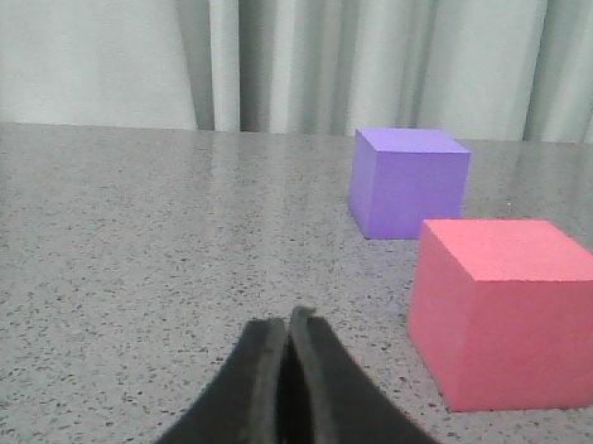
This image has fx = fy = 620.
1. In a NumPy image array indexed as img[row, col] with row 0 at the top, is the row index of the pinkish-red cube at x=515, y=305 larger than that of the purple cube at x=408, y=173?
Yes.
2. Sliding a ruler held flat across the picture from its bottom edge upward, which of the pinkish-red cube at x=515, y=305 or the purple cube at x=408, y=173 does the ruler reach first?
The pinkish-red cube.
